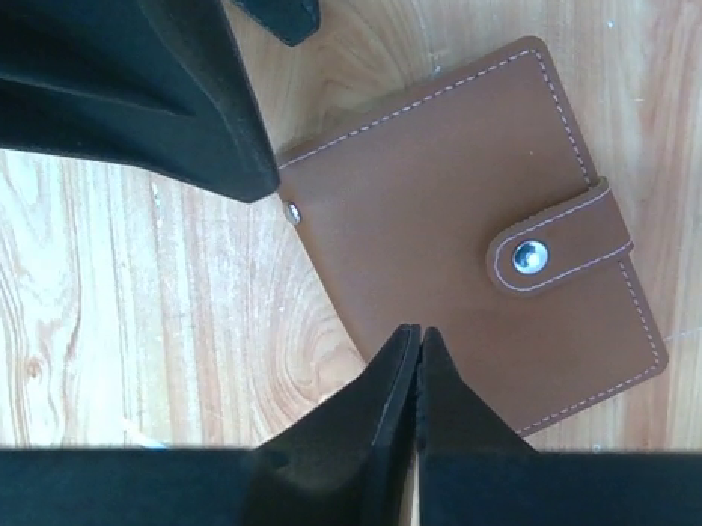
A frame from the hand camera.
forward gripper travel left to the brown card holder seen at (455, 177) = 4.7 centimeters.
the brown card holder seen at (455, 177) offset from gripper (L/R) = 0.9 centimeters right.
